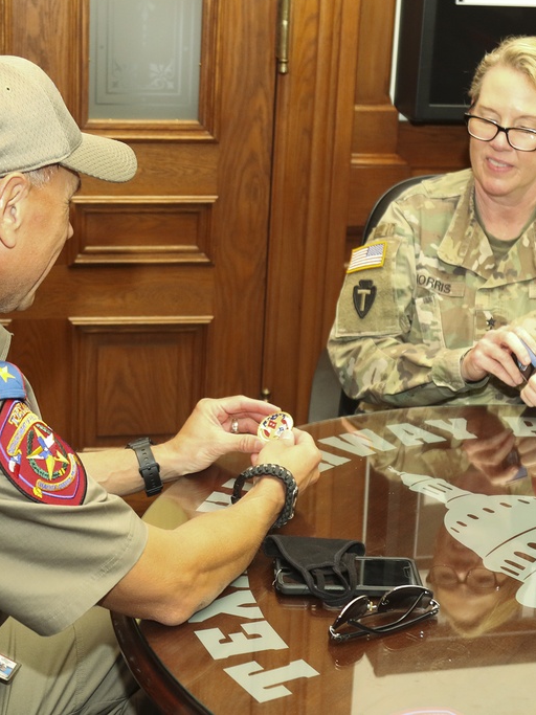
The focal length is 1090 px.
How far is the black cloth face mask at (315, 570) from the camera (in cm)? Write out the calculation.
Endpoints: (265, 553), (364, 553)
True size ≈ 12.4 cm
Apparent size = 364 - 265 = 99 px
Depth = focal length × true size / apparent size = 1090 × 12.4 / 99 = 136.5 cm
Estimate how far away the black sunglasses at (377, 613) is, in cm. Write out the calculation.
Endpoints: (328, 627), (437, 601)
True size ≈ 13.1 cm
Apparent size = √((437 - 328)² + (627 - 601)²) = 112 px
Depth = focal length × true size / apparent size = 1090 × 13.1 / 112 = 127.5 cm
